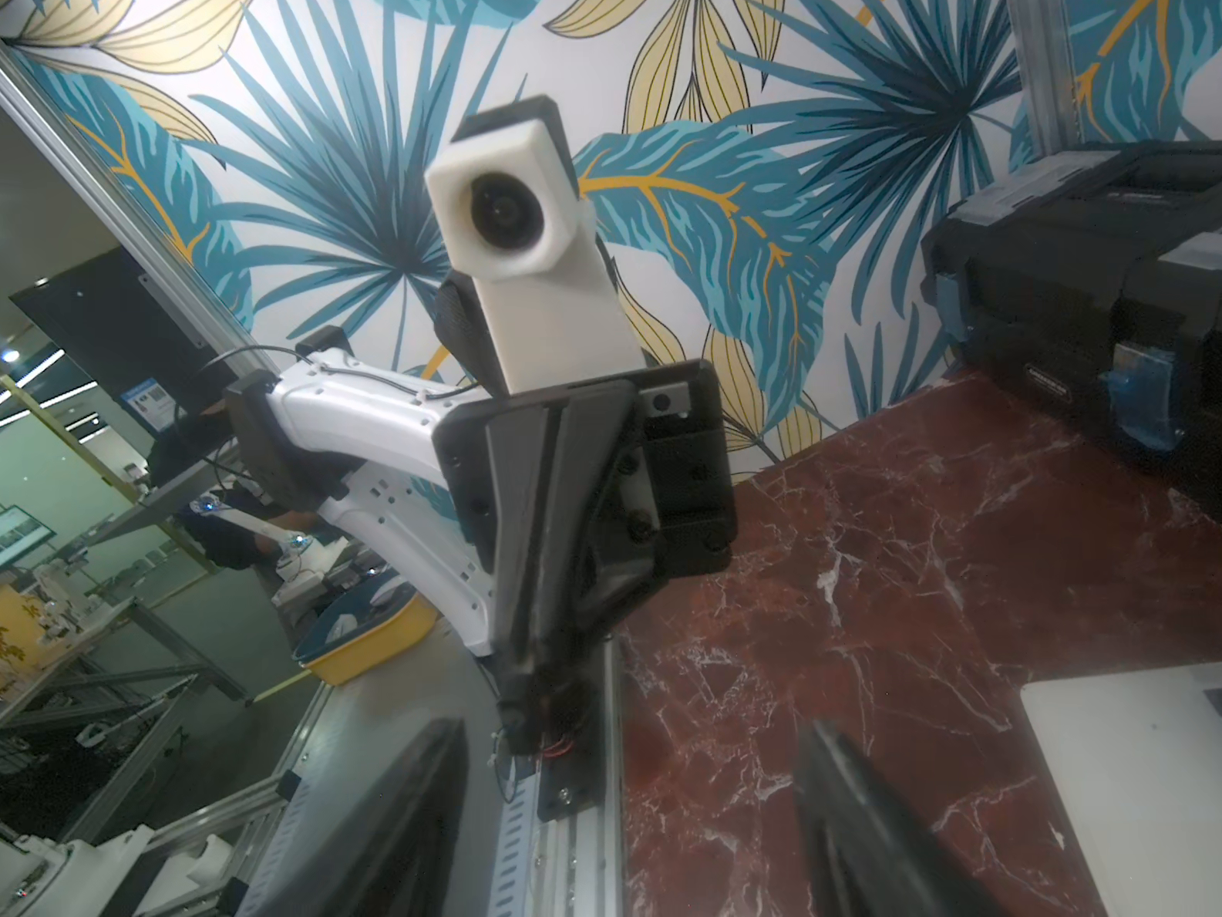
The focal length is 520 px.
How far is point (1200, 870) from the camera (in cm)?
27.1
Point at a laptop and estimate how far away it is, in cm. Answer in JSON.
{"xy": [1216, 764], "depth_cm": 29.5}
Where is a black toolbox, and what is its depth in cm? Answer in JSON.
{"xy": [1155, 282], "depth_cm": 35.9}
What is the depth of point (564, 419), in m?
0.153
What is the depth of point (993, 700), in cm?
38.4
